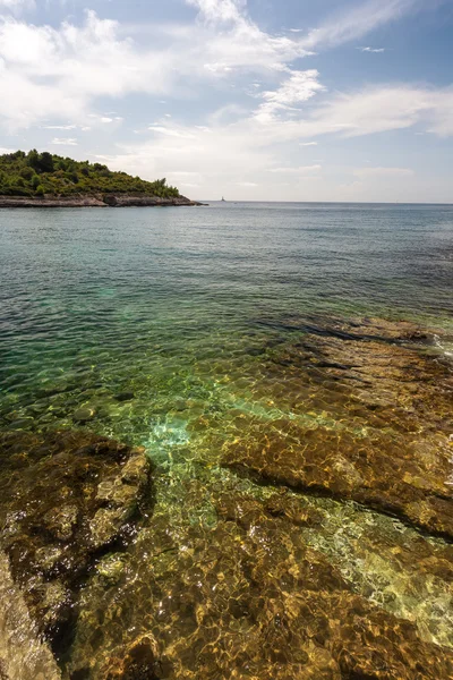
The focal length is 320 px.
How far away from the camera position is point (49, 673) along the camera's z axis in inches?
225

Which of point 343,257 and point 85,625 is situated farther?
point 343,257

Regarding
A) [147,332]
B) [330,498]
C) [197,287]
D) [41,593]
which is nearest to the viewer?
[41,593]

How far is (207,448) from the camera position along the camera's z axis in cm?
1118

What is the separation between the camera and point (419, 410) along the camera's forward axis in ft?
42.3

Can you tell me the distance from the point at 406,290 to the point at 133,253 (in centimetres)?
3623

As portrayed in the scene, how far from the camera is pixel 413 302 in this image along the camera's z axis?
28.1m

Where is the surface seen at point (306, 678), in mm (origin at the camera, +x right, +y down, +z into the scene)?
(1433, 6069, 5766)

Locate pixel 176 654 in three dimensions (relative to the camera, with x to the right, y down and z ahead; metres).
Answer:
(-0.96, 6.00, 6.14)

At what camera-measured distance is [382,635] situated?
6.34 metres

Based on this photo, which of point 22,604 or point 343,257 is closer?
point 22,604

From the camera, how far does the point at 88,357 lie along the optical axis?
55.8 ft

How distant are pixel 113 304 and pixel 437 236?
280 feet

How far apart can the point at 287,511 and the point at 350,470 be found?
261 cm

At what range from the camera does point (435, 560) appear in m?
7.65

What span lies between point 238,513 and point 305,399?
6136 millimetres

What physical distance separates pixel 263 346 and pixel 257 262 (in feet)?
91.8

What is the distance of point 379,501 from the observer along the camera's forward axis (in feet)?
30.2

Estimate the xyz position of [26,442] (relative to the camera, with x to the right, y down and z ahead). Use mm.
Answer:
(-6924, 3550, 11125)

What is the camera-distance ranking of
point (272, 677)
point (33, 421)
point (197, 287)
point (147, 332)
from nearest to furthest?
1. point (272, 677)
2. point (33, 421)
3. point (147, 332)
4. point (197, 287)

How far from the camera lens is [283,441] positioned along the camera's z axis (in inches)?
446

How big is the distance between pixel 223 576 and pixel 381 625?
3.33 meters

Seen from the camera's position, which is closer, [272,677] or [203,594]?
[272,677]
